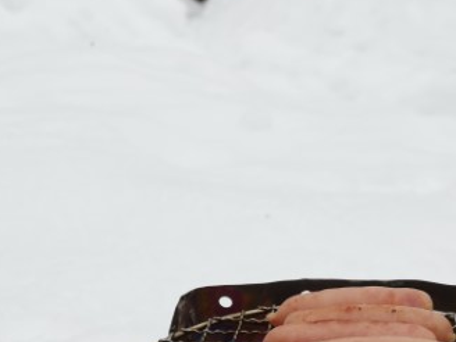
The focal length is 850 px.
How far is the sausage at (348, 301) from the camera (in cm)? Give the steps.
Endpoints: (269, 316), (432, 303)
Actual span ≈ 8.2 cm
Apparent span = √((432 - 269)² + (316 - 303)²) = 164 px
Distance from the camera = focal length × actual span / apparent span = 850 × 8.2 / 164 = 42.5 cm
